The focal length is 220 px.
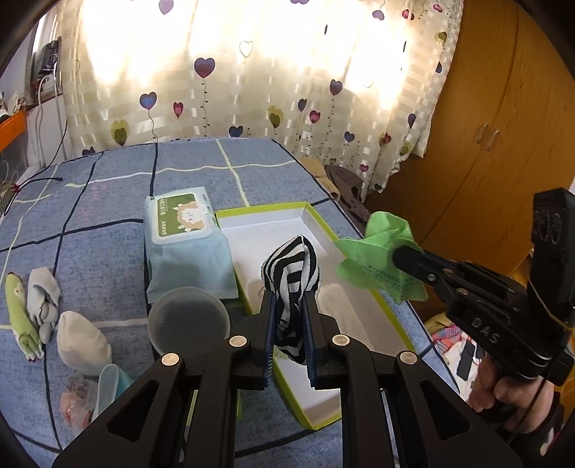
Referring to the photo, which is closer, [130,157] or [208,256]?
[208,256]

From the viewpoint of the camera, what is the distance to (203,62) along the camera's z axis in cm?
42.8

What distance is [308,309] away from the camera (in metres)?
0.100

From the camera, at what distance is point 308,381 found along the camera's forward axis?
0.634 feet

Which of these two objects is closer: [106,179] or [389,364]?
[389,364]

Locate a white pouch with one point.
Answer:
(81, 342)

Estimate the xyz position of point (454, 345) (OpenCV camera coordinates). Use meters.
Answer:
(0.648, 0.398, 0.592)

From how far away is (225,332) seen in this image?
0.530ft

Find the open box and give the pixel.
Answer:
(381, 306)

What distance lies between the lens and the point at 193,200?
247 mm

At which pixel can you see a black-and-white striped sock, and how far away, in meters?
(292,268), 0.120 meters

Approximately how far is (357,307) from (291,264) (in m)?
0.184

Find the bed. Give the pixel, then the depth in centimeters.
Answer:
[108, 202], 29.0 centimeters

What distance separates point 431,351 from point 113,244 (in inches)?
18.86

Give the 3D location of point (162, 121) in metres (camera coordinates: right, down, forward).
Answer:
(-0.330, -0.320, 0.461)

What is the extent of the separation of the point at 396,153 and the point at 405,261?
2.790 feet

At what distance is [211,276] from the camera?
207 mm

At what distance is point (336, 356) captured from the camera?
0.073 metres

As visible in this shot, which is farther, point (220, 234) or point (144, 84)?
point (144, 84)

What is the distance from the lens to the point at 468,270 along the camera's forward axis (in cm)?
13.1

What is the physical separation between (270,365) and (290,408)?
15.0 cm
